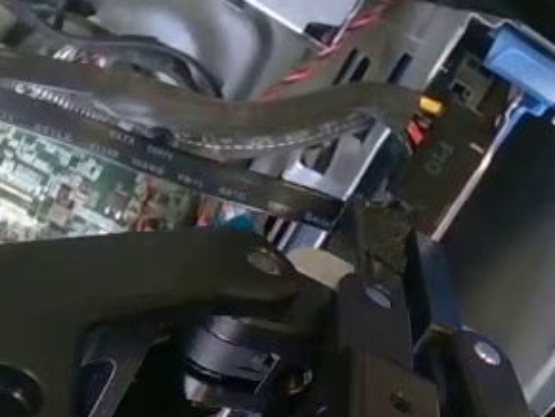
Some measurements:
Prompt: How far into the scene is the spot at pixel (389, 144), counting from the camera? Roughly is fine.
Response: 169 mm.

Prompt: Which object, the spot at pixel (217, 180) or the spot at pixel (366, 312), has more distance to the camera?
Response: The spot at pixel (217, 180).

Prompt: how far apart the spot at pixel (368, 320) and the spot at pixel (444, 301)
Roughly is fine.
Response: 25 mm.

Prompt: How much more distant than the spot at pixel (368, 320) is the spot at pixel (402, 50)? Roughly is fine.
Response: 79 mm.

